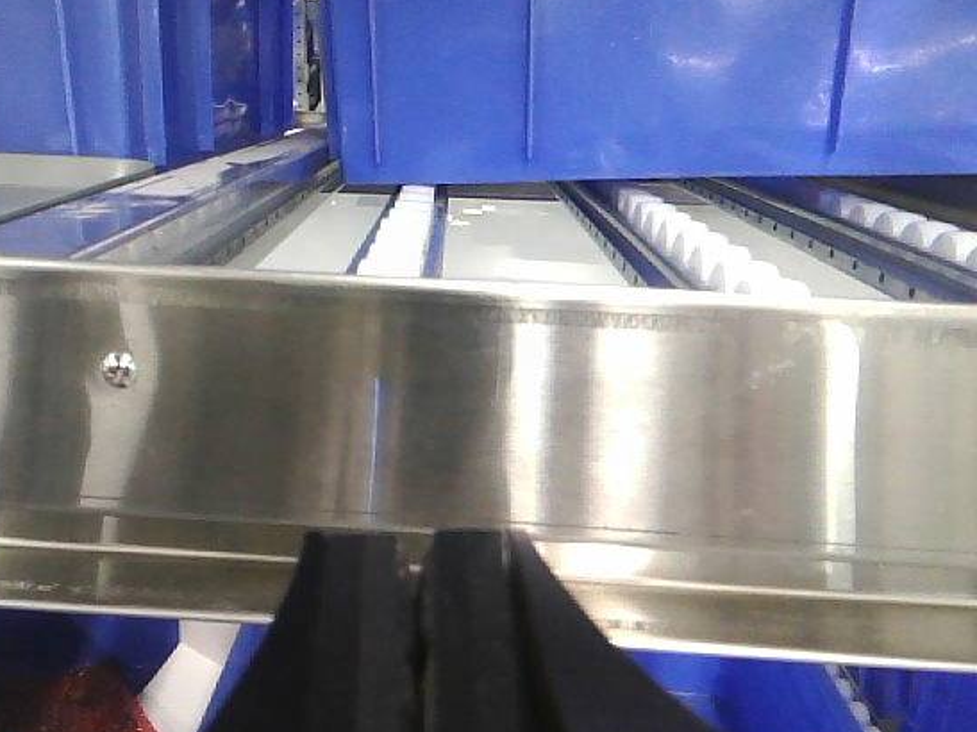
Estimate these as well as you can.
> How far must I push the gripper forward so the fingertips line up with the steel rail seen at <406, 416>?
Options: 9 centimetres | 20 centimetres
9 centimetres
